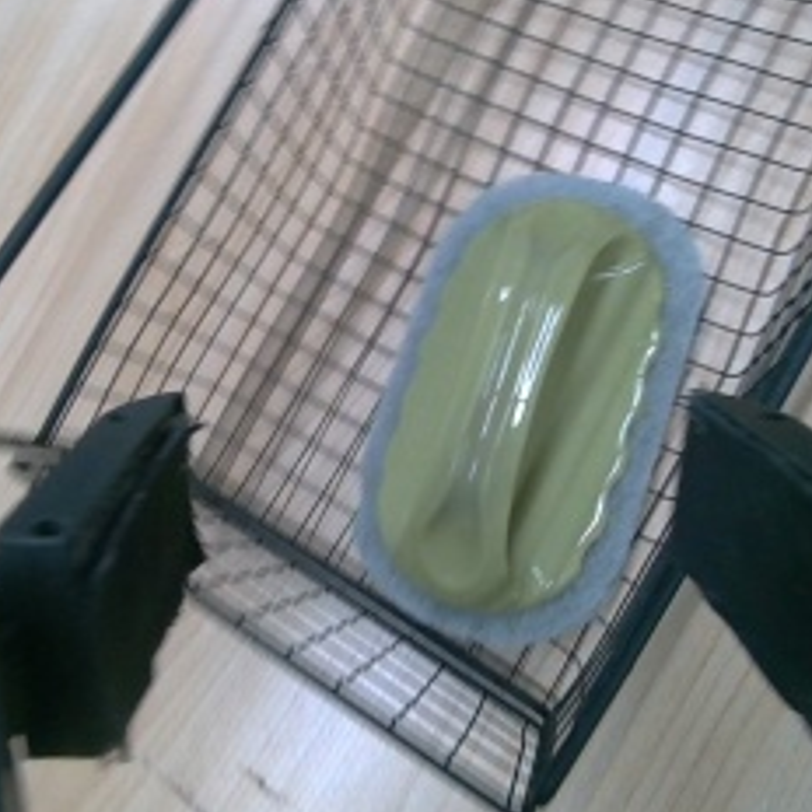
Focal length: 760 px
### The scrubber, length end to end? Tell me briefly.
Approximately 13.1 cm.

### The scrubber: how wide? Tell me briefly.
About 7.6 cm, judging by the image.

